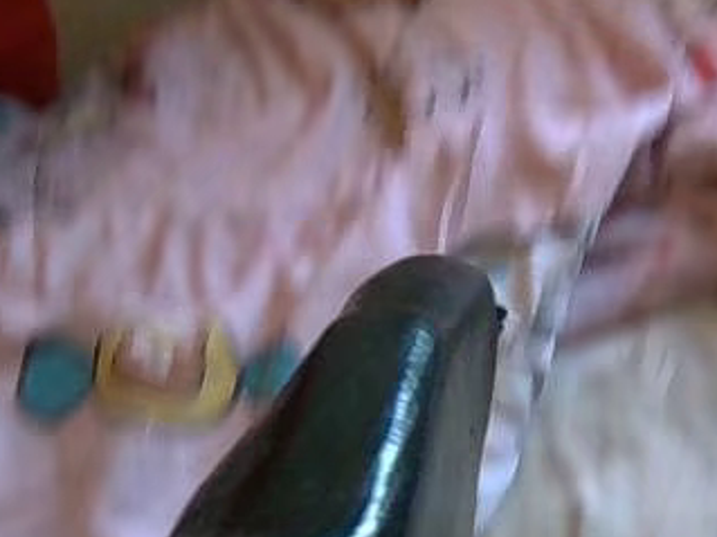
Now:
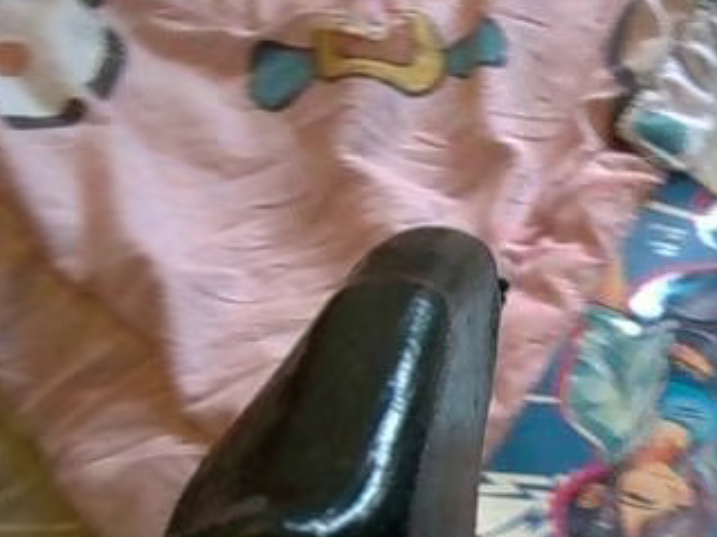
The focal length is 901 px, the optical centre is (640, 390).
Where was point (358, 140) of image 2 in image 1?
[121, 495]
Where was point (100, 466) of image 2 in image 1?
out of view
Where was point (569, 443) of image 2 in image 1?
out of view
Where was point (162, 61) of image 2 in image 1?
out of view
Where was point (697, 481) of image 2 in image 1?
out of view
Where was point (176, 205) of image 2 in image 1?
out of view
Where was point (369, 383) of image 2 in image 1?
on the gripper
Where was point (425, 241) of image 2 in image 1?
on the gripper
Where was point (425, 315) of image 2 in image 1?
on the gripper
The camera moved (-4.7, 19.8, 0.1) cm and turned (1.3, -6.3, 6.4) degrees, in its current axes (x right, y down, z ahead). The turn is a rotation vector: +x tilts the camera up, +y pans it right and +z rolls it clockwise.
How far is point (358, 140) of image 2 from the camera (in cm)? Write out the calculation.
In image 1: (121, 495)
Lens distortion: small
With the camera's turn undone = (121, 495) rotated by (-1.3, 6.3, -6.4) degrees = (259, 559)
Parallax in y = 559 - 140 = 419 px
Pixels from centre = 559 - 390 = 169 px
Depth = (focal length * move down - pixels from centre * move ahead) / parallax = (901 * 19.8 - 169 * 0.1) / 419 = (17839.8 - 16.9) / 419 = 17822.9 / 419 = 42.5 cm
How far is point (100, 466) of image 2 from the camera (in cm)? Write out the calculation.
In image 1: out of view, so can't triangulate
Depth ≈ 31.8 cm
